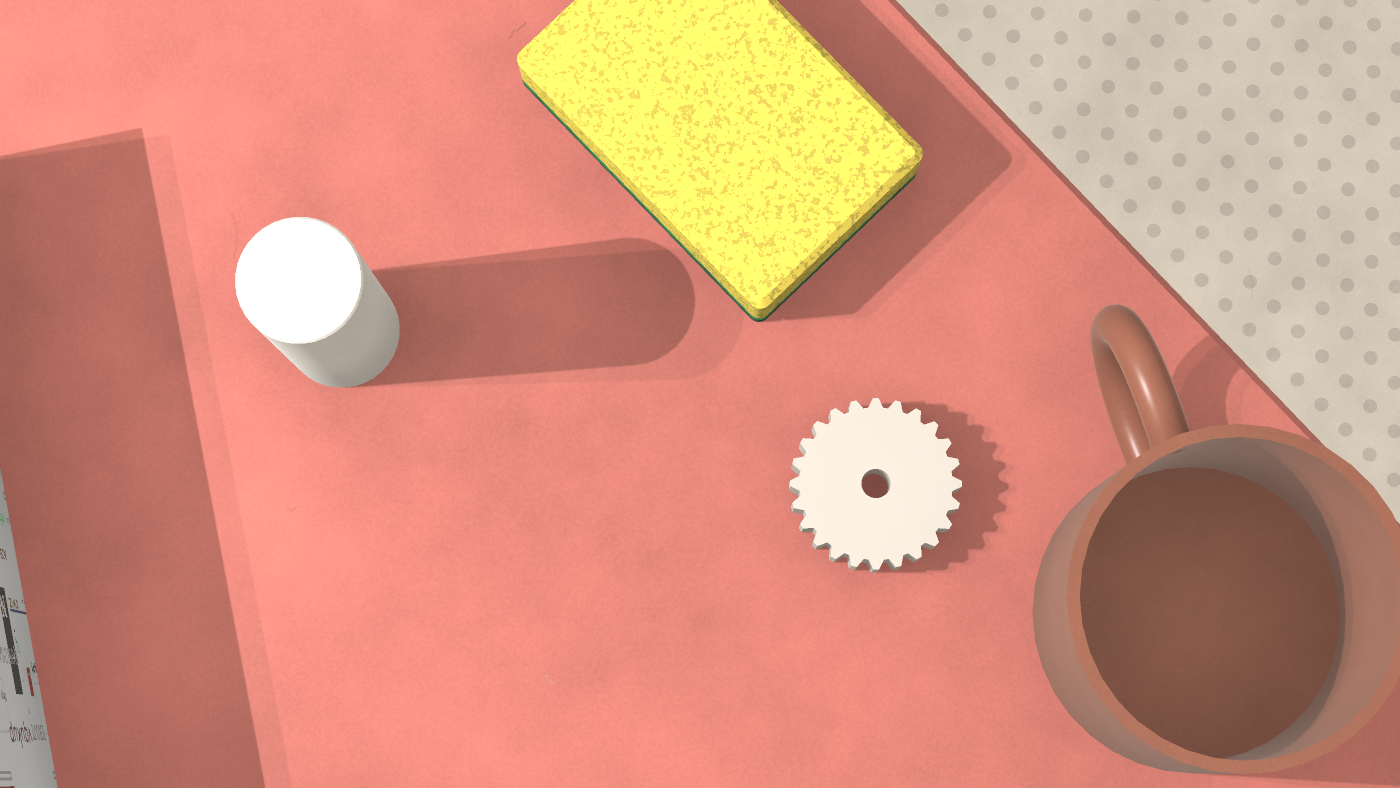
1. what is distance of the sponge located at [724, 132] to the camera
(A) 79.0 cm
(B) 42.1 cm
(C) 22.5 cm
A
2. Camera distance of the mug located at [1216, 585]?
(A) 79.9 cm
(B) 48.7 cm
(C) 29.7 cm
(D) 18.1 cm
A
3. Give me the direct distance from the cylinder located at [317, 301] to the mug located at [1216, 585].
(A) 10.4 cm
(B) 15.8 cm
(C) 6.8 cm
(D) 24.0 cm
D
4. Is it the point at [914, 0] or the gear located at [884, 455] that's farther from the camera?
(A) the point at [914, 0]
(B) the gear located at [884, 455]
A
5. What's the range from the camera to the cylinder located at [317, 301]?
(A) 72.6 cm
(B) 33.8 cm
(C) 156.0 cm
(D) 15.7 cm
A
